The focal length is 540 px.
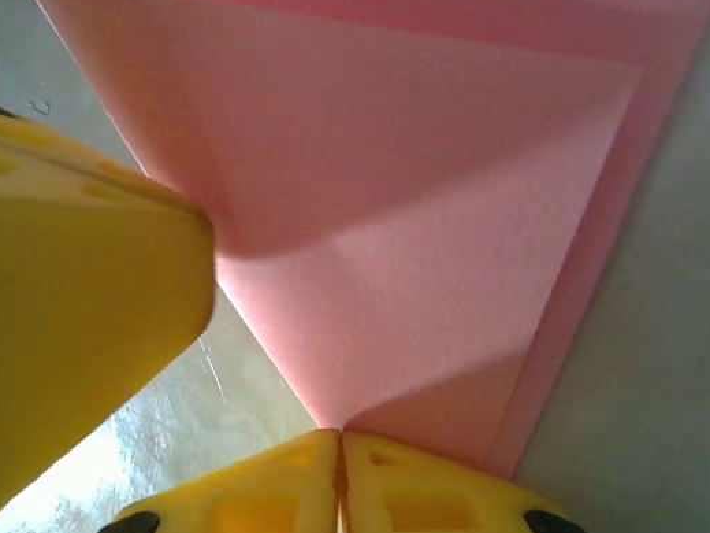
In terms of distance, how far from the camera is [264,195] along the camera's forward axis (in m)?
0.08

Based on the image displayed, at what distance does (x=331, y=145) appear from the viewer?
0.07 m

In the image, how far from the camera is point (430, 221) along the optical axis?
0.07m

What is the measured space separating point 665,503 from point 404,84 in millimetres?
63

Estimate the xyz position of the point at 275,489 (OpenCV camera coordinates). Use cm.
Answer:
(-1.0, 2.9, 7.1)

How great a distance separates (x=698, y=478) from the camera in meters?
0.07

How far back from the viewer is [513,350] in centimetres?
7.3

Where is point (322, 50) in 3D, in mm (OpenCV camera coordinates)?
(-4, -29, 71)

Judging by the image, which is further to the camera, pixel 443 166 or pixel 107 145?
pixel 107 145

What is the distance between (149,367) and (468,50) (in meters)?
0.05

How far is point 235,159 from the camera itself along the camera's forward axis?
0.09m

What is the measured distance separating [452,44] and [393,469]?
5.6 centimetres

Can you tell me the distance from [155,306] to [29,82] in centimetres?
8.7

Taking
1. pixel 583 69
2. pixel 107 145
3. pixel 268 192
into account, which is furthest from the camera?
pixel 107 145

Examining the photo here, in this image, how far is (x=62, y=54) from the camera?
107 millimetres

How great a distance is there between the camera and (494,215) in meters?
0.07

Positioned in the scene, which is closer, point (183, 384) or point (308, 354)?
point (308, 354)

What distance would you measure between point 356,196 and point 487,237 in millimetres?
19

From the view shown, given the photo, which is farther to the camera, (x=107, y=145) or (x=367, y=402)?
(x=107, y=145)

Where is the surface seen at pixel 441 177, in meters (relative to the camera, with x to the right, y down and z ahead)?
(0.011, -0.011, 0.069)

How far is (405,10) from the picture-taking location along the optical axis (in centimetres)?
6.5

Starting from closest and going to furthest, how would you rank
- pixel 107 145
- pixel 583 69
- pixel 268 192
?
pixel 583 69, pixel 268 192, pixel 107 145
